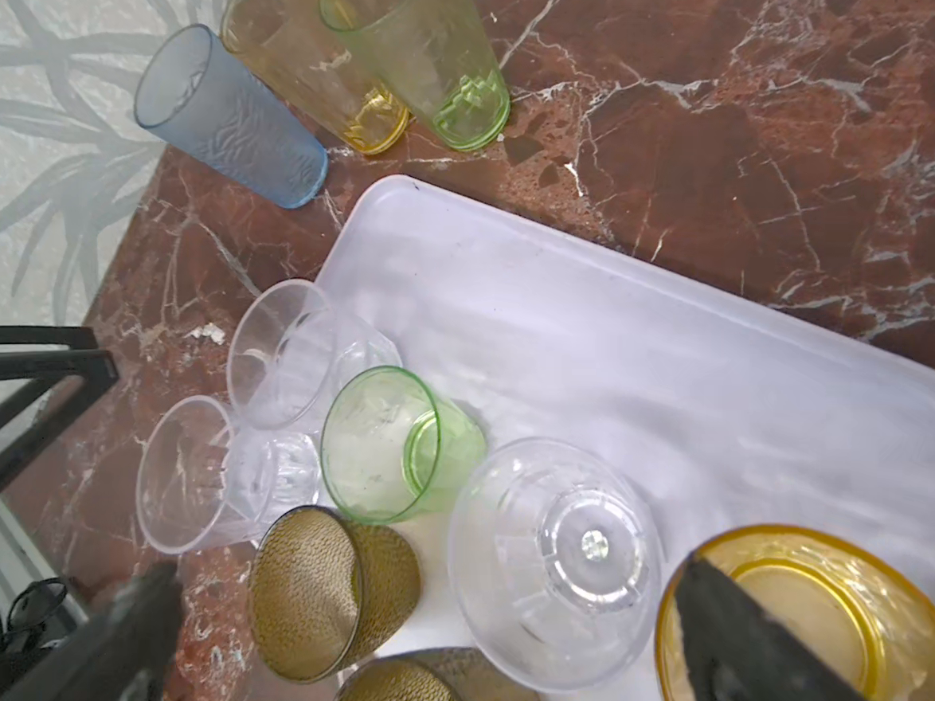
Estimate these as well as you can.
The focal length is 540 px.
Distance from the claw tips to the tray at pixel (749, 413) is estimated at 23.4 centimeters.
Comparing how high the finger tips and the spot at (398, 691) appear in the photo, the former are higher.
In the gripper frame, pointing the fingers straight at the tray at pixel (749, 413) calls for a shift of 15.9 centimeters to the right and 8.6 centimeters down.
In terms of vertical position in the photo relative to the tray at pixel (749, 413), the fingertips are further down.
